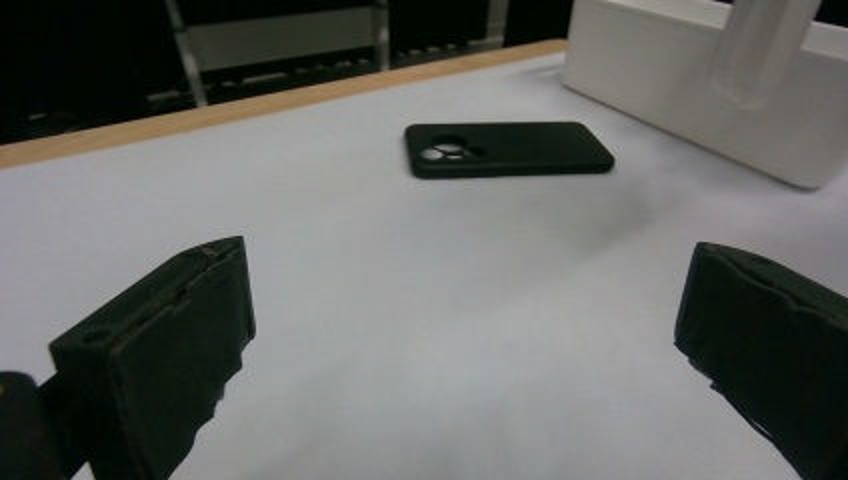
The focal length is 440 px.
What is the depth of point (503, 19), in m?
2.64
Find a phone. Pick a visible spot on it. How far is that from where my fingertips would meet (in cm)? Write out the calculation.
Where the fingertips would meet: pixel (462, 248), depth ≈ 11.2 cm
Phone: pixel (457, 151), depth ≈ 34.8 cm
Forward = object depth - fingertip depth = 34.8 - 11.2 = 23.6 cm
Right of the fingertips ≈ 1.7 cm
Down from the fingertips ≈ -7.4 cm
Total distance = √(forward² + right² + down²) = √(23.6² + 1.7² + (-7.4)²) = 24.8 cm
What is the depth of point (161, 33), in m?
1.42
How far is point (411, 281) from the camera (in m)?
0.24
